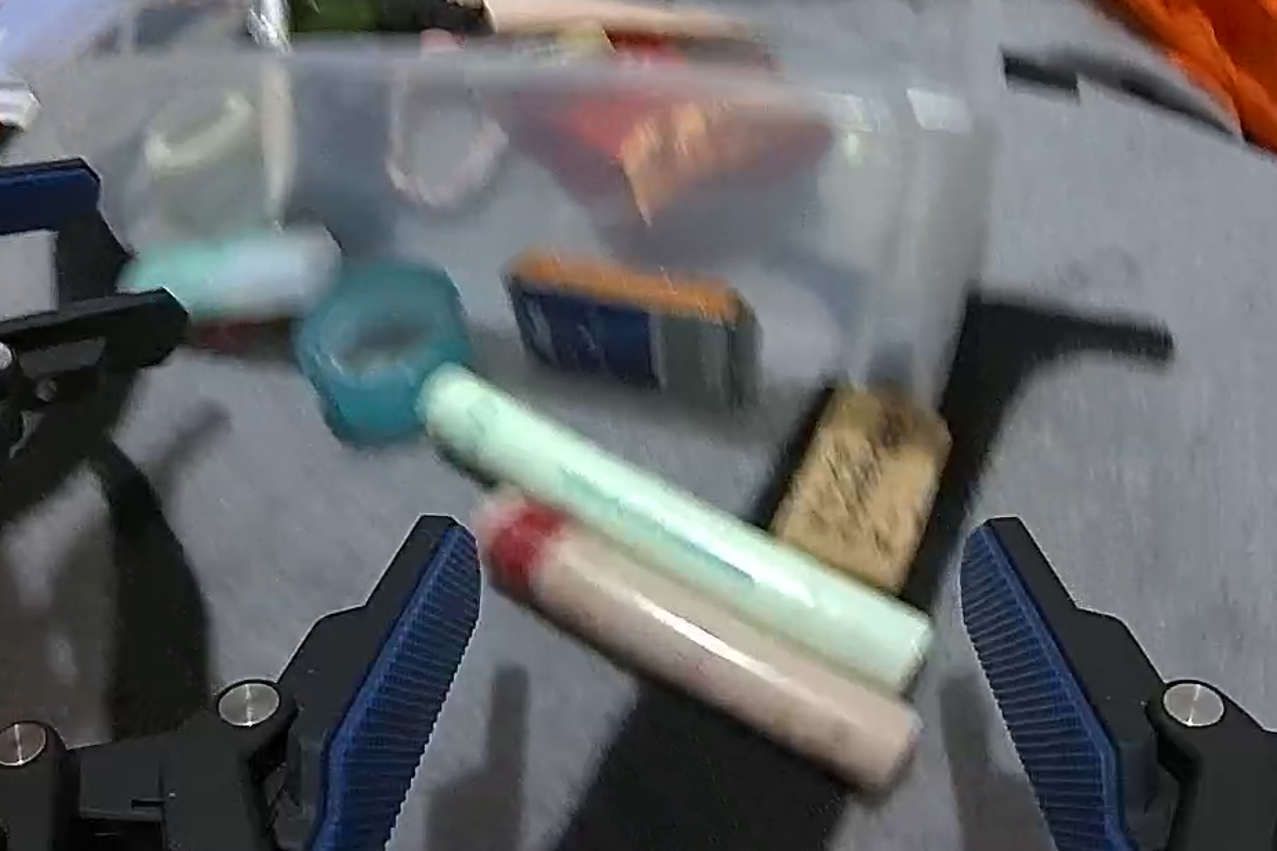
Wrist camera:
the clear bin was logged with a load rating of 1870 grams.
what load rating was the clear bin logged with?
the clear bin was logged with a load rating of 1870 grams.
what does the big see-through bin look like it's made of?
clear plastic
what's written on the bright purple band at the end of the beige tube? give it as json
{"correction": "the band at the end of the beige tube is red, not purple"}
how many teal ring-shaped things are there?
there's one teal ring-shaped thing.
Okay, and how long is the item located at (635,330) in cm?
5.3cm.
Say which is more distant from the camera: the beige tube located at (704,647) or the item located at (635,330).
The item located at (635,330).
For this image, determine the depth of the pale green tube located at (683,509). Measure in cm.
14.7cm.
